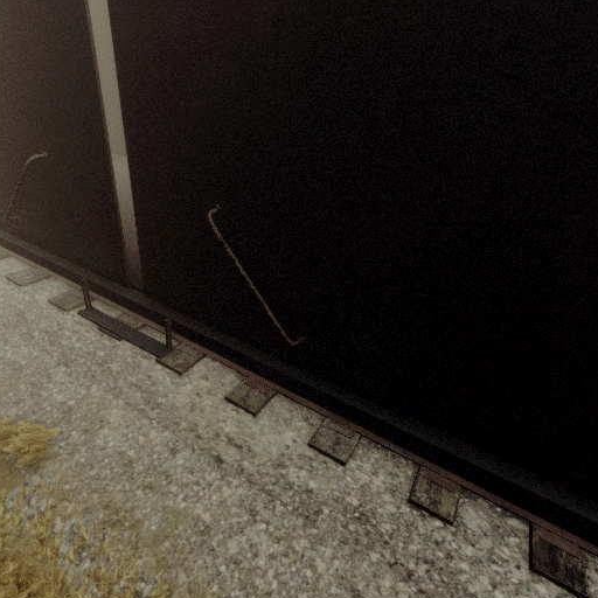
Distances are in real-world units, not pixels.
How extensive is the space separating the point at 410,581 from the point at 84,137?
4.27 m

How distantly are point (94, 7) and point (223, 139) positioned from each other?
6.40 meters

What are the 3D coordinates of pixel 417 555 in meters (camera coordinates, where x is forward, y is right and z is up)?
(2.97, 0.95, -2.08)

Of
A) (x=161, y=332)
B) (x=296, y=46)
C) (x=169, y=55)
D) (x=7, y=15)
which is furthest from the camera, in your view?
(x=161, y=332)

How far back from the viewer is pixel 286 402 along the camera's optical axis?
4123 mm

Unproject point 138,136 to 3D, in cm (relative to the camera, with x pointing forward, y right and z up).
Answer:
(260, -111, 112)

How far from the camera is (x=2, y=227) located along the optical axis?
4.10 metres

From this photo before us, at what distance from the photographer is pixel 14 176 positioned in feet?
11.7

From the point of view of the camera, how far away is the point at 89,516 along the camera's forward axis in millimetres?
3064

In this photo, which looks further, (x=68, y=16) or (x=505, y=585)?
(x=505, y=585)

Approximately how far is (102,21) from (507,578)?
9.16 metres

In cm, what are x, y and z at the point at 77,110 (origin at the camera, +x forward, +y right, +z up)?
(278, -164, 139)

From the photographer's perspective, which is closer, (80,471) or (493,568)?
(493,568)

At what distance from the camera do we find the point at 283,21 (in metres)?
1.86

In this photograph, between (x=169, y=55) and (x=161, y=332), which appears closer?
(x=169, y=55)

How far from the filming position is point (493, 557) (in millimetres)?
2987

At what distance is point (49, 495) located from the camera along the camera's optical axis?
10.5 ft

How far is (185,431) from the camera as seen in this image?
12.3 ft

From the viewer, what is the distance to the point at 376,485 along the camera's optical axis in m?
3.40

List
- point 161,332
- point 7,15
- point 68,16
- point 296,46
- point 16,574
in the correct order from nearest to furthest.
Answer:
point 296,46 < point 68,16 < point 7,15 < point 16,574 < point 161,332

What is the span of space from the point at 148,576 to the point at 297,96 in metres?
3.48

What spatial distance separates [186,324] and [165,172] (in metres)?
1.18

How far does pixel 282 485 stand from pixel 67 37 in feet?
12.6
